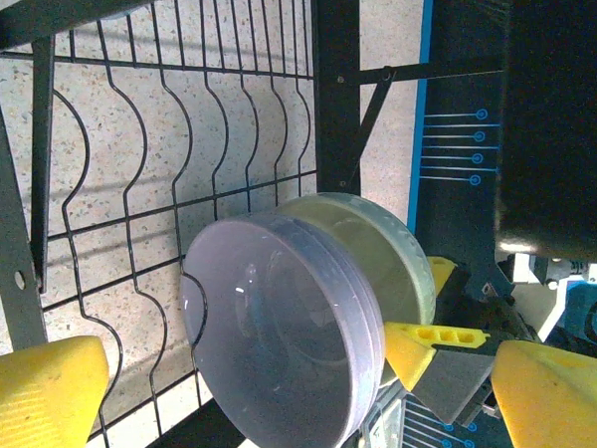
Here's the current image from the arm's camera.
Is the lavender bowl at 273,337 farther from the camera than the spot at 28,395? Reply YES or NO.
YES.
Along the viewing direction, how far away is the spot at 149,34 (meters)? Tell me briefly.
Seen from the camera, the spot at 149,34 lies at a depth of 0.253 m.
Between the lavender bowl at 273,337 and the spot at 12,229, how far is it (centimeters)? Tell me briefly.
The spot at 12,229 and the lavender bowl at 273,337 are 19.4 cm apart.
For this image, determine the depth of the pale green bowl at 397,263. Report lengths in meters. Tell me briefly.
The depth of the pale green bowl at 397,263 is 0.264 m.
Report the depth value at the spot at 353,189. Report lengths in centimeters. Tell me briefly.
The distance from the camera to the spot at 353,189 is 37.6 cm.
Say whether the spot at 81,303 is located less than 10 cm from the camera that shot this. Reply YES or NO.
NO.
